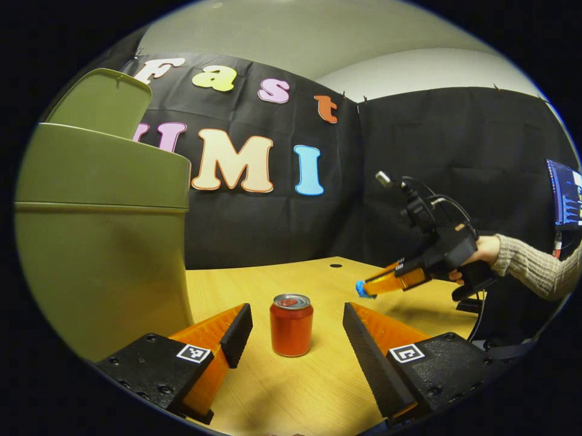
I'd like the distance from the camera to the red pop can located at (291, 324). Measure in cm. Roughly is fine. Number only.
23
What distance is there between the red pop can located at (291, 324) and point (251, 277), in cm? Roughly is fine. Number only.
40
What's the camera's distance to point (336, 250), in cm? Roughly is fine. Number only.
101
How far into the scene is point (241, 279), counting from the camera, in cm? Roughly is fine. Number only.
57
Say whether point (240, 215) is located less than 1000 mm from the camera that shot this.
yep
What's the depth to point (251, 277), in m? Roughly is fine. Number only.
0.60
